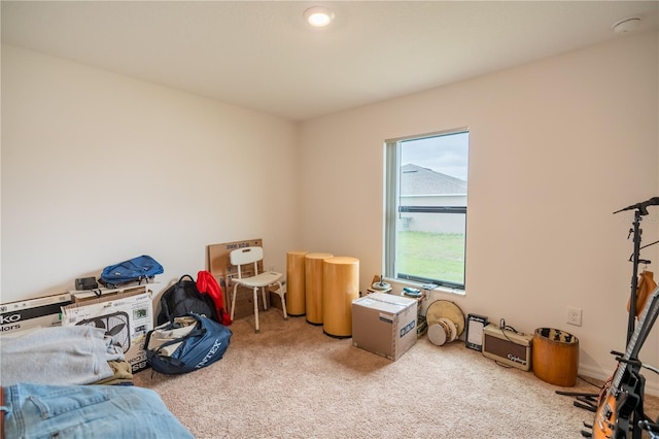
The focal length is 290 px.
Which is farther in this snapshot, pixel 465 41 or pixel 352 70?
pixel 352 70

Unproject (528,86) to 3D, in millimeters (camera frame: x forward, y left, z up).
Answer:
(2314, -1563, 1046)

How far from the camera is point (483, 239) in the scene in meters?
2.61

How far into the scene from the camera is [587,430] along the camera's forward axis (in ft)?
5.38

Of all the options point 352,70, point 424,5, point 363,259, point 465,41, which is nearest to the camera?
point 424,5

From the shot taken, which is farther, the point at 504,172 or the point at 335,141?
the point at 335,141

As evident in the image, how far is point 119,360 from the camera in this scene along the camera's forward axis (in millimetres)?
1287

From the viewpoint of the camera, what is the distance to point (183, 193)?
2.96m

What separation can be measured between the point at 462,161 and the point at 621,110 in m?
1.08

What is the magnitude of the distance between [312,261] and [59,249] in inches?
81.8

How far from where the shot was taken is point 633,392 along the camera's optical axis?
1328 mm

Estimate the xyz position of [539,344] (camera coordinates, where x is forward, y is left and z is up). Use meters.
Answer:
(2.12, -1.51, -0.90)

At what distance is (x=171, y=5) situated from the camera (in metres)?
1.64

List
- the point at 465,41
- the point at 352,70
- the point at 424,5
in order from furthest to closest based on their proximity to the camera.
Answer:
the point at 352,70, the point at 465,41, the point at 424,5

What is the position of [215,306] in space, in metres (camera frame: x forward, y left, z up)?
(2.99, 1.15, -0.88)

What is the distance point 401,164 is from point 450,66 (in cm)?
109

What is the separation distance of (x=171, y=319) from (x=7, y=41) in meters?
2.28

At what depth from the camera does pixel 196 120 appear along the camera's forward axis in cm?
301

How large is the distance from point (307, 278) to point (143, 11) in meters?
2.48

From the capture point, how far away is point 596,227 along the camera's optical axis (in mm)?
2100

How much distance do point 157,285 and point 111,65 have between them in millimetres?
1911

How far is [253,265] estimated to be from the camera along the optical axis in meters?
3.54

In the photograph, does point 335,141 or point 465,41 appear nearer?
point 465,41
